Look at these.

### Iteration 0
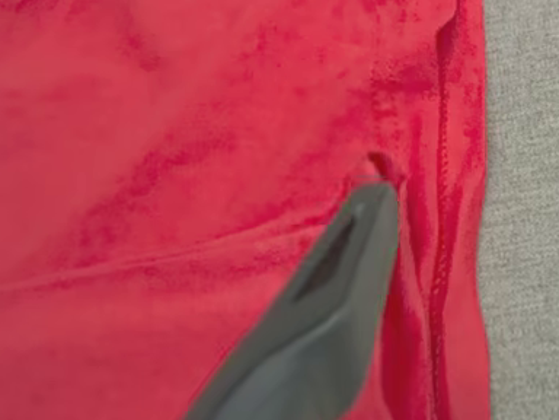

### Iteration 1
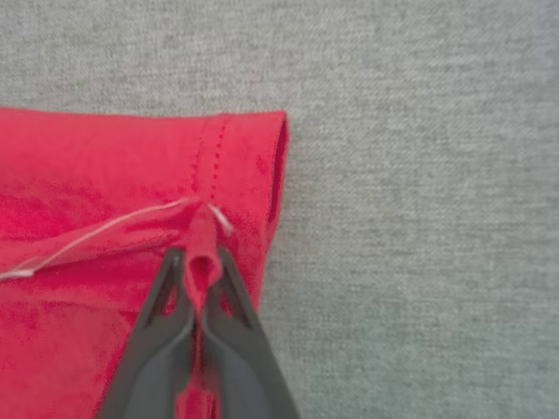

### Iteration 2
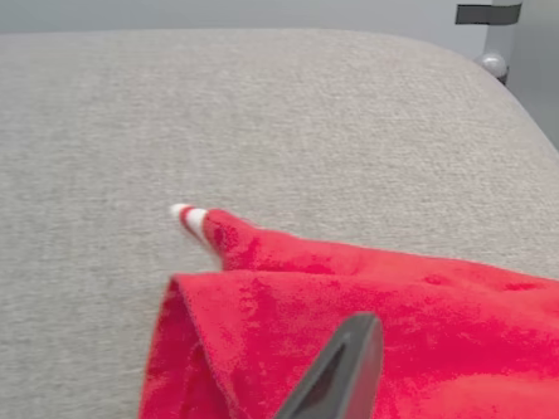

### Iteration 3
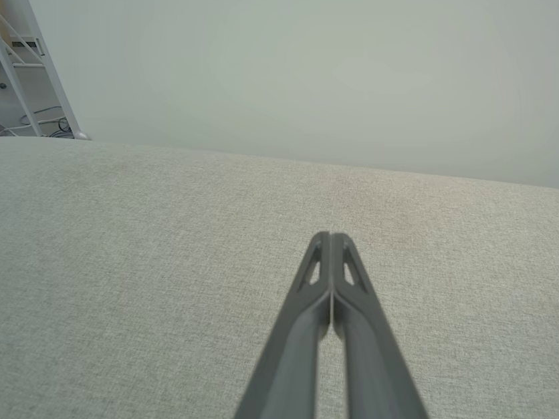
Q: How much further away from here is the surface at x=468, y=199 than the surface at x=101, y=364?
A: Around 5.7 inches.
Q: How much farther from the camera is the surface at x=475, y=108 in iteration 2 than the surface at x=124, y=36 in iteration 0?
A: 4.2 inches.
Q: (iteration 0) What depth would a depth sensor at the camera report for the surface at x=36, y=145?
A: Around 9.8 inches.
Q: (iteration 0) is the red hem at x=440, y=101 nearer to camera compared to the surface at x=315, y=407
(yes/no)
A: No.
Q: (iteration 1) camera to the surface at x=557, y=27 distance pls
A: Around 4.7 inches.
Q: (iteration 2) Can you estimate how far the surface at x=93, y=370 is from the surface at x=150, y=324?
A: Around 0.9 inches.
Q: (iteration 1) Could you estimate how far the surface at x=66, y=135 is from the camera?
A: Around 4.7 inches.
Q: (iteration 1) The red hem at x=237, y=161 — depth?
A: Around 4.4 inches.
